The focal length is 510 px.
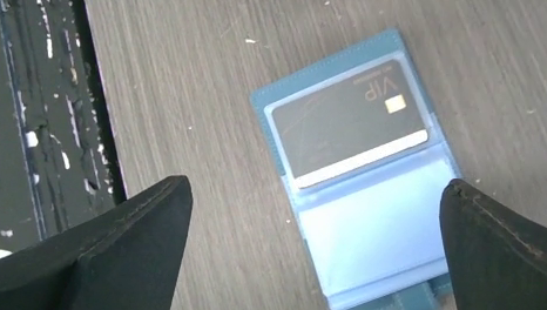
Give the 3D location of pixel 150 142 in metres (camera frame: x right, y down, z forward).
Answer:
(-0.084, -0.009, 0.361)

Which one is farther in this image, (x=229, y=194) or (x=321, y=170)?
(x=229, y=194)

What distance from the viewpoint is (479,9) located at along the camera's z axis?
11.76 inches

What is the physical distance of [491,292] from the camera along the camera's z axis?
104mm

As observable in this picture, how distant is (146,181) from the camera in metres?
0.36

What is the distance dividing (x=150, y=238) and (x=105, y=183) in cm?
26.2

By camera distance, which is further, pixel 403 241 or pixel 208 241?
pixel 208 241

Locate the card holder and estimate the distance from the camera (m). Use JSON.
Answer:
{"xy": [375, 246], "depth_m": 0.292}

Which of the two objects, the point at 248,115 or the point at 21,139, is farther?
the point at 21,139

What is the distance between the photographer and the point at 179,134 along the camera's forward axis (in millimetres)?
355

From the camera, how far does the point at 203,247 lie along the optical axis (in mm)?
342

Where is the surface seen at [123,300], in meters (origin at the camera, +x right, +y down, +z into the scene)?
(-0.030, 0.029, 0.107)

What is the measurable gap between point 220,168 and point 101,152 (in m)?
0.09

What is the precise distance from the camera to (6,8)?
1.333ft

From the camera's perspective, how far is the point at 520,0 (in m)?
0.29

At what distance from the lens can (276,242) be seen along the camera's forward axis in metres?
0.33

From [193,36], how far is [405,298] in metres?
0.22

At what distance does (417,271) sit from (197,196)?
151 mm
